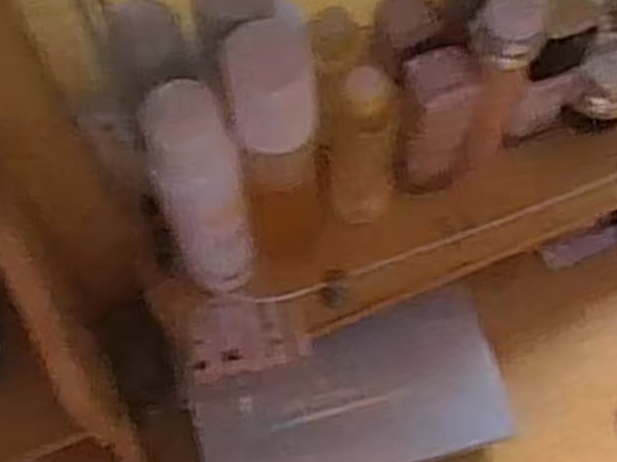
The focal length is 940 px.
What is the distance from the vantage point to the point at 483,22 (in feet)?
1.512

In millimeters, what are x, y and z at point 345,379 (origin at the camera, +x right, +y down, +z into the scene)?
(23, 93, 592)

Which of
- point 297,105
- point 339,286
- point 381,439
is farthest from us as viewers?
point 381,439

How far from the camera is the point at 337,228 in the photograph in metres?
0.557

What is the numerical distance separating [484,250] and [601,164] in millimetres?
96

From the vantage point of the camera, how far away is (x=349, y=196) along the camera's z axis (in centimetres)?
54.7

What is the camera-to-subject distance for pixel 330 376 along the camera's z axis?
589 millimetres

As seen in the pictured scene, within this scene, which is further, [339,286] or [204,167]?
[339,286]

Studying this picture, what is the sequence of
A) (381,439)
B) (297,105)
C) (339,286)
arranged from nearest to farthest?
(297,105), (339,286), (381,439)

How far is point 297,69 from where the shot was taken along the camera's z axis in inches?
16.70

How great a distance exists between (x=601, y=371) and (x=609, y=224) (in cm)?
10.7

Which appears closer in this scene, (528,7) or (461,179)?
(528,7)

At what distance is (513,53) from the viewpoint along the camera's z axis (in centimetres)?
48.1

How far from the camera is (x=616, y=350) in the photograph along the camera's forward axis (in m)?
0.633

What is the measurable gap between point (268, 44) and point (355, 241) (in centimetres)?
17.7

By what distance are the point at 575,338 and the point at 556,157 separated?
0.132m

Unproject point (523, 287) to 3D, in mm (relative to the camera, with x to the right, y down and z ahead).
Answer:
(147, 39, 646)

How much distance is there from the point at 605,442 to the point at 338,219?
0.747 ft

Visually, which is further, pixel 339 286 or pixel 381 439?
pixel 381 439

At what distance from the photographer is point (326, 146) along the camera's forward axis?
0.524m

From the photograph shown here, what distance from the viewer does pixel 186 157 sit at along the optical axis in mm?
442

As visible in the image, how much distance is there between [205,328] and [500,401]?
19.5 centimetres

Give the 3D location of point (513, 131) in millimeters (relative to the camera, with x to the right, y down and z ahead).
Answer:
(125, -61, 572)
